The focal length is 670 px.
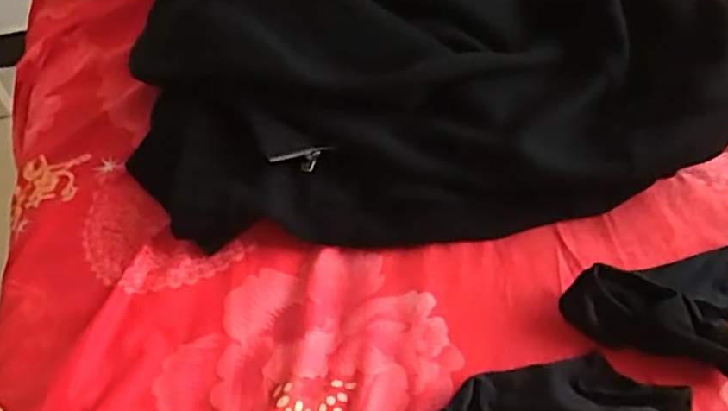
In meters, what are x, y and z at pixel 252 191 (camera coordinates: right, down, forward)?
(-0.104, -0.013, 0.626)

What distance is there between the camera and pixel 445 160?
2.068ft

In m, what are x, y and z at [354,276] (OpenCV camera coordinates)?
(-0.009, 0.067, 0.627)

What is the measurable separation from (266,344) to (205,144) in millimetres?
201

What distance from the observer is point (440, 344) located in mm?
570

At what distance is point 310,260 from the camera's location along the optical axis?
634mm

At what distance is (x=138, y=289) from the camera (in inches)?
24.47

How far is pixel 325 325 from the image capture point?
58.8cm

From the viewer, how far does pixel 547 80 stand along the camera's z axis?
2.087 feet

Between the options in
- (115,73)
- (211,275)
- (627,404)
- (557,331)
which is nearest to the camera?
(627,404)

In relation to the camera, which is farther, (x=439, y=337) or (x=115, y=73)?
(x=115, y=73)

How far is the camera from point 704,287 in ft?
1.963

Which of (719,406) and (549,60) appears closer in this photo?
(719,406)

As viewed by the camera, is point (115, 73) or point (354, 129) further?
point (115, 73)

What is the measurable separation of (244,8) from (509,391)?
0.431m

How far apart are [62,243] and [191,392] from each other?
0.755 feet

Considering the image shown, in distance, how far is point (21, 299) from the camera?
2.118 ft

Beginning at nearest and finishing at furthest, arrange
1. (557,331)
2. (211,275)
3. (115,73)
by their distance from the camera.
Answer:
(557,331)
(211,275)
(115,73)

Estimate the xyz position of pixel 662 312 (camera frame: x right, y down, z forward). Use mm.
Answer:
(238, 85, 528)

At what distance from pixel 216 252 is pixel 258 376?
0.445 ft

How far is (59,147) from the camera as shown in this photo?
77.8 centimetres

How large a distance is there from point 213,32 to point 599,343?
17.62 inches

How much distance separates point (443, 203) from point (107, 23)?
0.528 m
